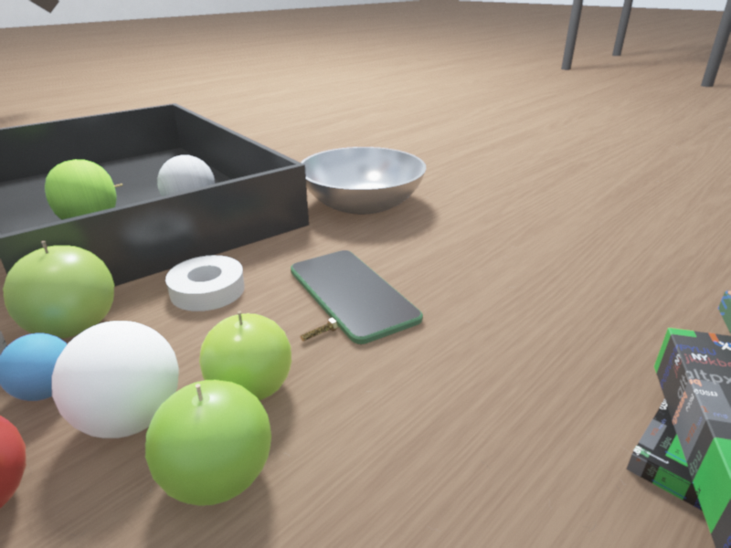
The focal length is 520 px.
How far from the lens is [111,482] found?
309 millimetres

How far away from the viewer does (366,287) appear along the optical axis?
48.1 cm

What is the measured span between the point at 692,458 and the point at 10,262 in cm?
51.9

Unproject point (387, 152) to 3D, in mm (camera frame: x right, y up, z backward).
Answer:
(31, 166, -708)

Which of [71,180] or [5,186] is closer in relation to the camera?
[71,180]

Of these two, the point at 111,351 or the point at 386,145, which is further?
the point at 386,145

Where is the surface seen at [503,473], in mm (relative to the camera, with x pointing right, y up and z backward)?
(83, -121, -313)

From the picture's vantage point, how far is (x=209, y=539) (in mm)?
278

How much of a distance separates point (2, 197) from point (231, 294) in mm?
440

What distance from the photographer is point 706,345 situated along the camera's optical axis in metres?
0.34

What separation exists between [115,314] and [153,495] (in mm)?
208

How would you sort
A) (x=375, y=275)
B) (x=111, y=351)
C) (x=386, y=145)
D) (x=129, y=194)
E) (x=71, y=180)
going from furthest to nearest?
1. (x=386, y=145)
2. (x=129, y=194)
3. (x=71, y=180)
4. (x=375, y=275)
5. (x=111, y=351)

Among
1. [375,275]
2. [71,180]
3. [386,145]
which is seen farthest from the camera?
[386,145]

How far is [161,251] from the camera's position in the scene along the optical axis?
515 mm

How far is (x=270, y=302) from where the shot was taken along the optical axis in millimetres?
475

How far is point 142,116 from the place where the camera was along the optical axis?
822mm

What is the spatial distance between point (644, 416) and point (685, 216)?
0.38m

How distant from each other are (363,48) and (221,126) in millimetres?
1427

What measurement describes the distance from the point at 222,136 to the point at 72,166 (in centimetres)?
20.9

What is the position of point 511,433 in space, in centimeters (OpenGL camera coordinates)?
(9.6, -10.5, -34.0)

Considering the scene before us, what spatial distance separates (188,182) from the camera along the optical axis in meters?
0.61

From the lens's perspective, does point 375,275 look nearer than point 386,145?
Yes

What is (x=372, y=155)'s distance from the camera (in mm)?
716
